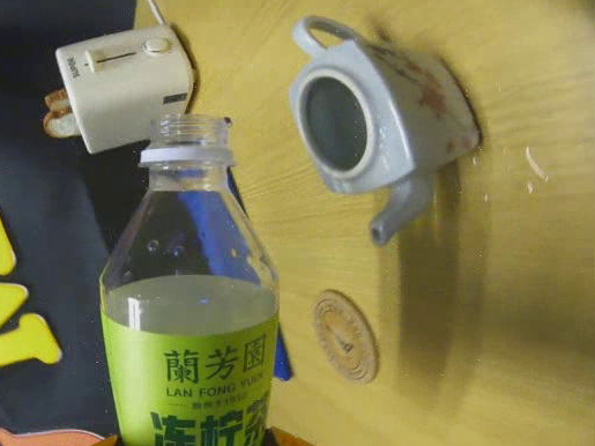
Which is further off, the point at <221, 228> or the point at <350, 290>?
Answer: point at <350, 290>
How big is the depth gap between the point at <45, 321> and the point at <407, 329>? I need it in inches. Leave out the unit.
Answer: 9.5
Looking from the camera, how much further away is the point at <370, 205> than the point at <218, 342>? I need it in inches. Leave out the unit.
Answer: 6.2
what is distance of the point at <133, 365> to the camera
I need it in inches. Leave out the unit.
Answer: 3.5
